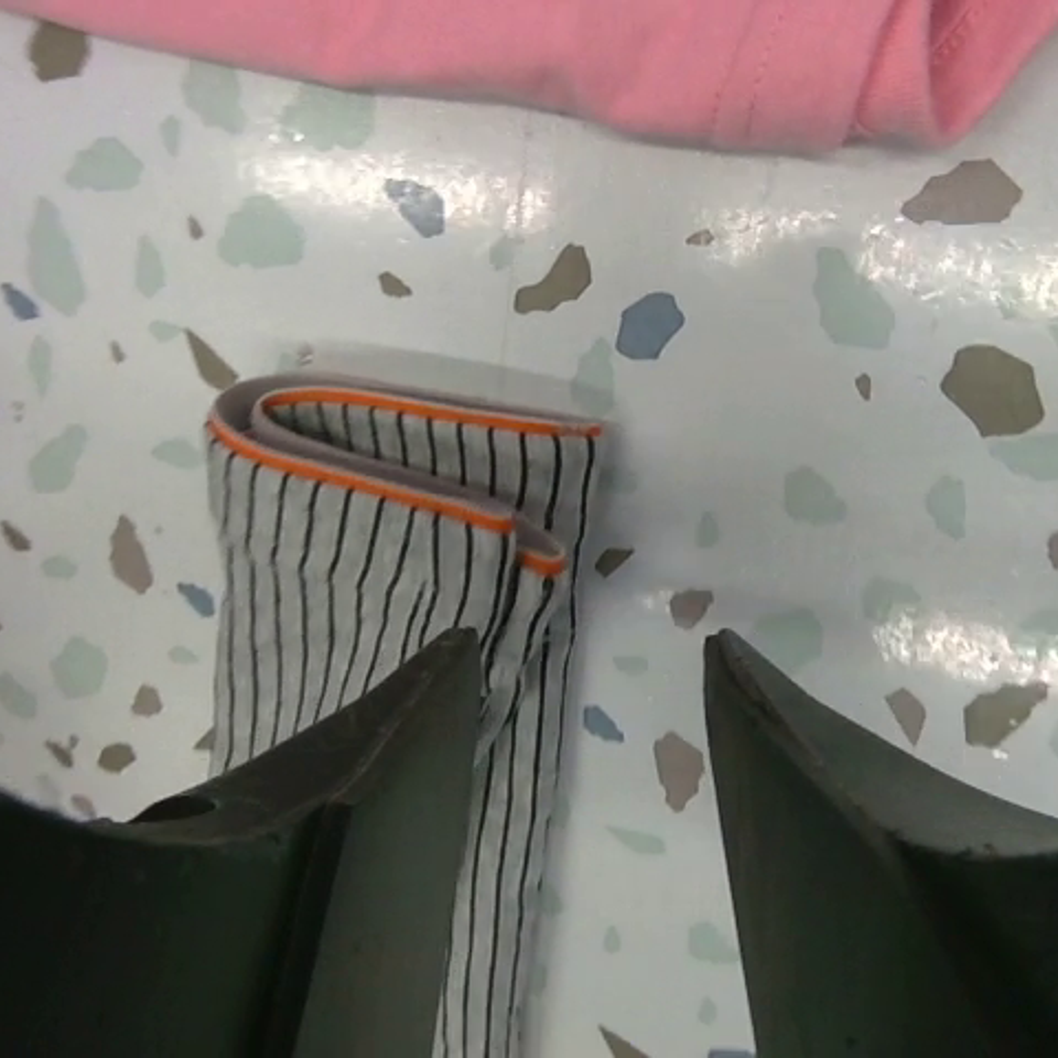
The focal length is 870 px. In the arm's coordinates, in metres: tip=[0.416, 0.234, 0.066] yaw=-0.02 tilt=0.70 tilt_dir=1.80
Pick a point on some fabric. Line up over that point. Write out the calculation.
Fabric: at (770, 76)
Spot straight below the gripper: (636, 575)
Gap right in the picture ≈ 0.027 m
Gap up in the picture ≈ 0.097 m
Picture right, in the arm's axes = (cos(yaw), sin(yaw)) = (cos(-0.02), sin(-0.02)) = (1.000, -0.020)
Picture up, in the arm's axes = (-sin(yaw), cos(yaw)) = (0.020, 1.000)
Move = gap right × picture right + gap up × picture up = 0.027 × (1.000, -0.020) + 0.097 × (0.020, 1.000) = (0.029, 0.096) m
Target = tip + move = (0.416, 0.234) + (0.029, 0.096) = (0.445, 0.330) m
Distance to move = √(0.029² + 0.096²) = 0.100 m
Lined up before the move (within 0.02 m)? 0.100 ≥ 0.02, so no
